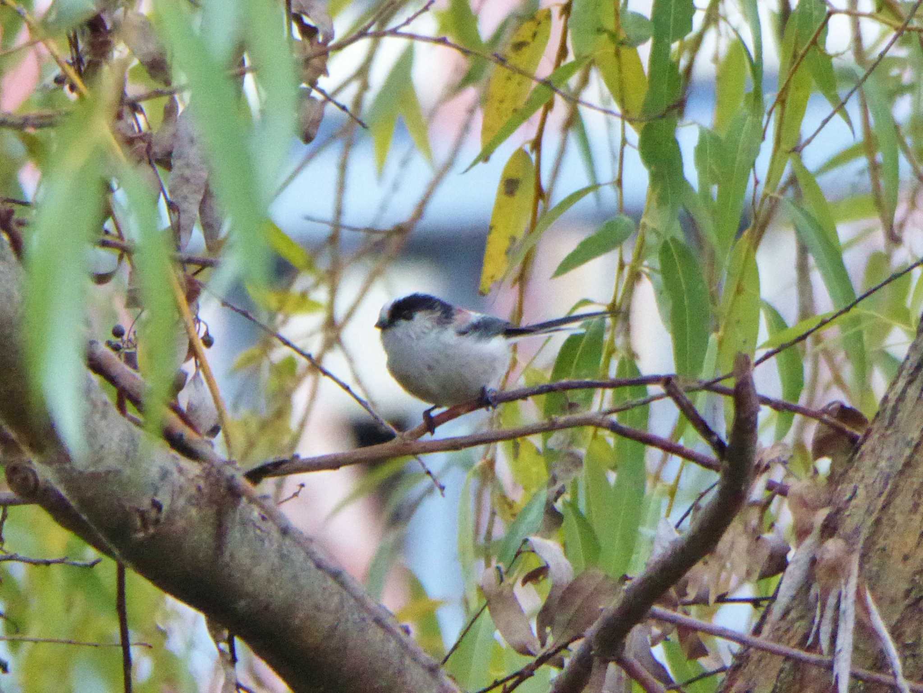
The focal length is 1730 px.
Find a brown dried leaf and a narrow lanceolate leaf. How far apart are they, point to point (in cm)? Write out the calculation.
Brown dried leaf: pixel (187, 178), depth ≈ 73.8 cm
Narrow lanceolate leaf: pixel (65, 272), depth ≈ 53.0 cm
Difference across the image ≈ 4.9 cm
Depth difference = 73.8 - 53.0 = 20.8 cm
Total distance = sqrt(difference across the image^2 + depth difference^2) = sqrt(4.9^2 + 20.8^2) = 21.4 cm
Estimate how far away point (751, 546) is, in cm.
78.6
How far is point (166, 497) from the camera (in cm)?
66.2
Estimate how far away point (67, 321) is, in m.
0.525
